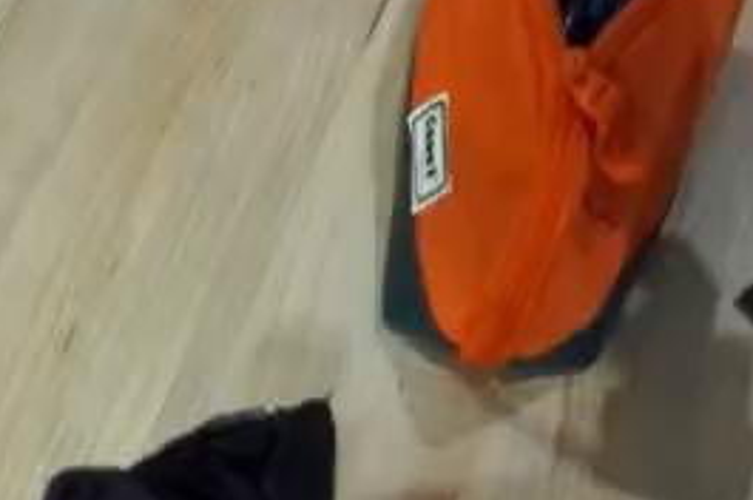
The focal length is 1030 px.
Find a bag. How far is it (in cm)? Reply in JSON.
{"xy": [552, 123], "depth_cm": 28.9}
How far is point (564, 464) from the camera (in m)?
0.352
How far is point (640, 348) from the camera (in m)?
0.367
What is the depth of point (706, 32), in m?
0.327
